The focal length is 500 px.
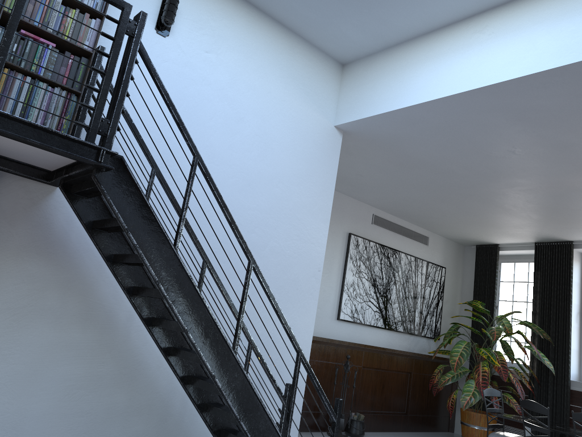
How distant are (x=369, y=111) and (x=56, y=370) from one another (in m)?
3.35

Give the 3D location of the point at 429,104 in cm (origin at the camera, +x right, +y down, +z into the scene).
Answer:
(120, -81, 436)

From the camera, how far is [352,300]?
7404mm

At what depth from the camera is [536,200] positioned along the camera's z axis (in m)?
6.34

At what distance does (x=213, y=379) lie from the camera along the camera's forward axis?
9.89 feet

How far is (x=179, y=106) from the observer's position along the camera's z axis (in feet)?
13.1

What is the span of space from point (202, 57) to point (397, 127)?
6.48 ft

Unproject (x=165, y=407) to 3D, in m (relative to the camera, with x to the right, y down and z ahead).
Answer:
(-0.92, 1.53, 3.69)

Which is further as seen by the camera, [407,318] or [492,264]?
[492,264]

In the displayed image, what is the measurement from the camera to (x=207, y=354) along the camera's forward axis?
3004mm

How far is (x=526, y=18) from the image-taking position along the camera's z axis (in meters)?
3.81

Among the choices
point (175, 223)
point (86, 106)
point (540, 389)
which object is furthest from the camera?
point (540, 389)

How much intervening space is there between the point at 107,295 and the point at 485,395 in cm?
507

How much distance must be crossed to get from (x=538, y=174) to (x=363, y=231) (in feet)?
9.39

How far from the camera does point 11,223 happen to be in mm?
3131

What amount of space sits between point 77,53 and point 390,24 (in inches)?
104

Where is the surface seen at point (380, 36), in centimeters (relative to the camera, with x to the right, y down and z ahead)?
(84, -151, 470)

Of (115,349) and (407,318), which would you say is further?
(407,318)

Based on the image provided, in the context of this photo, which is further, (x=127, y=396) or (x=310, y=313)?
(x=310, y=313)

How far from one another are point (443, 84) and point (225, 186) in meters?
2.01

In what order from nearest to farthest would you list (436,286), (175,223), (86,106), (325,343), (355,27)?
(86,106), (175,223), (355,27), (325,343), (436,286)

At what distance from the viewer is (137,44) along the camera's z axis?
2784mm

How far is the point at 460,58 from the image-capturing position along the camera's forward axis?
4.17 metres
